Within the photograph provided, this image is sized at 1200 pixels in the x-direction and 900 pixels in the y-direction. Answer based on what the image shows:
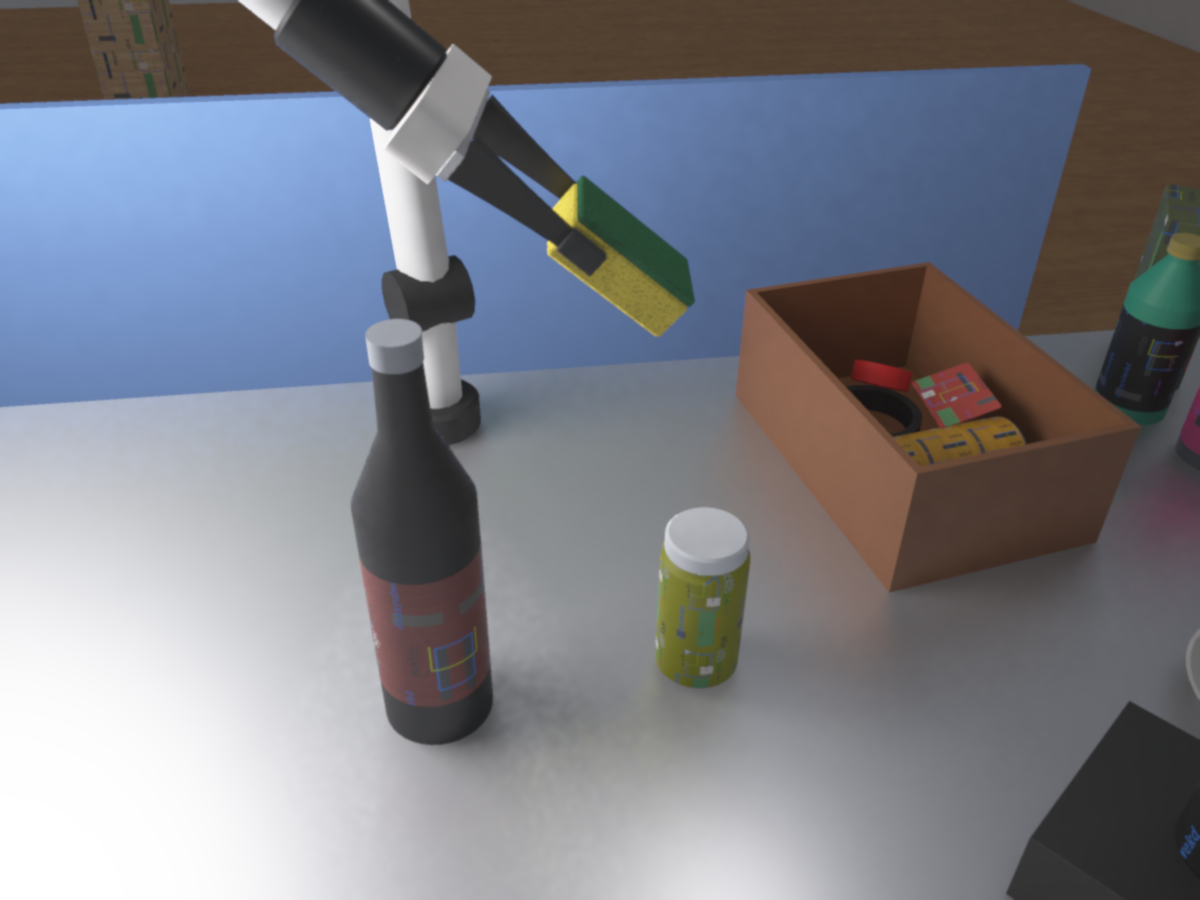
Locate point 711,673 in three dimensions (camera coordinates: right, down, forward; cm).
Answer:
(7.9, 15.8, 74.0)

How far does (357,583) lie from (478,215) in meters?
0.651

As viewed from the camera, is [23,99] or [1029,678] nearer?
[1029,678]

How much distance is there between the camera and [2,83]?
12.541 feet

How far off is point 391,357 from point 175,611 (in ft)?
1.246

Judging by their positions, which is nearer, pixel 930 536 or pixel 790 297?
pixel 930 536

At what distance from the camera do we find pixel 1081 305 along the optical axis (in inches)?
99.35

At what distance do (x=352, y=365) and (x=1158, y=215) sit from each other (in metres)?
0.997

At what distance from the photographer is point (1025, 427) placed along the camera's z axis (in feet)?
3.079

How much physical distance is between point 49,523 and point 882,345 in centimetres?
80.4

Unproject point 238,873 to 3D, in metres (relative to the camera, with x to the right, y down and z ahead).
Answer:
(-0.220, 0.257, 0.636)

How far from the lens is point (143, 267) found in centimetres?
132.2

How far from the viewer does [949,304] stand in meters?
1.014

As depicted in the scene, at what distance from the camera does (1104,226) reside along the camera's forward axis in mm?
2892

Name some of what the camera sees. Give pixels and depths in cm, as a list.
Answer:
- jar [701, 597]: 69.5 cm
- sponge [630, 260]: 61.6 cm

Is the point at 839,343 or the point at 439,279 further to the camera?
the point at 839,343

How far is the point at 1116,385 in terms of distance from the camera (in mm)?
1021

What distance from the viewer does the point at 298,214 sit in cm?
131.1
